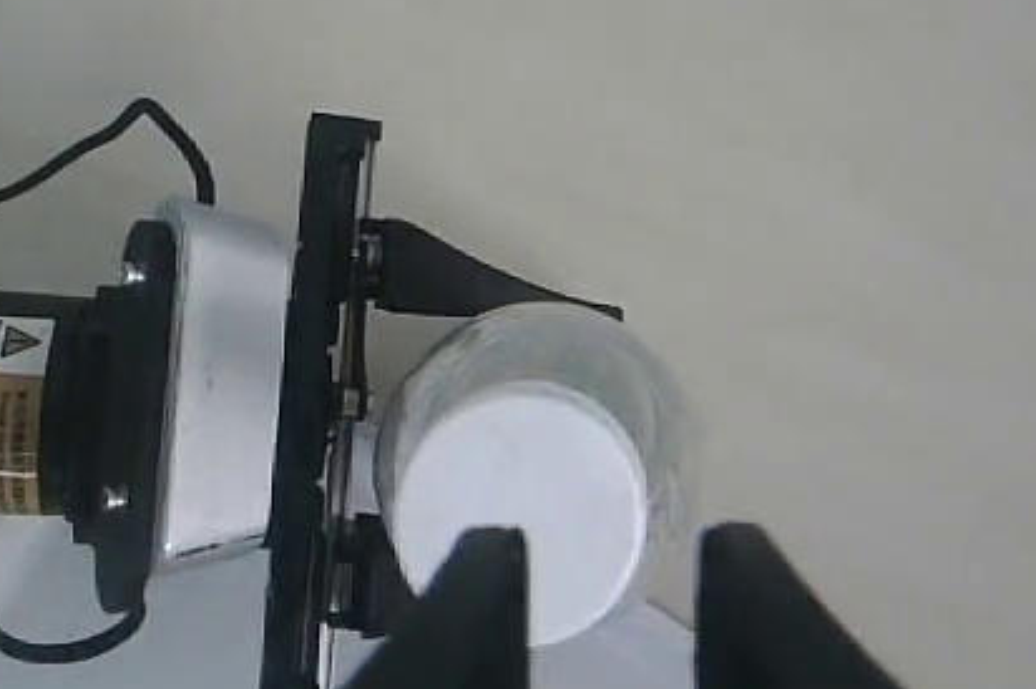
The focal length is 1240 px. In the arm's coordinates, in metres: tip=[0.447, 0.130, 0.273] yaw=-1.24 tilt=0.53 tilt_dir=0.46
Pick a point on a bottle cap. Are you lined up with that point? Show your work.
Bottle cap: pixel (521, 499)
Spot straight below the gripper: (637, 583)
Gap right in the picture ~ -0.017 m
Gap up in the picture ~ 0.012 m
Picture right, in the arm's axes = (cos(yaw), sin(yaw)) = (cos(-1.24), sin(-1.24)) = (0.325, -0.946)
Picture up, in the arm's axes = (-sin(yaw), cos(yaw)) = (0.946, 0.325)
Move = gap right * picture right + gap up * picture up = -0.017 * (0.325, -0.946) + 0.012 * (0.946, 0.325) = (0.006, 0.020) m
New position = tip + move = (0.447, 0.130) + (0.006, 0.020) = (0.453, 0.150) m
Distance to move = sqrt(0.006**2 + 0.020**2) = 0.021 m
Lined up (within 0.02 m)? 0.021 >= 0.02, so no
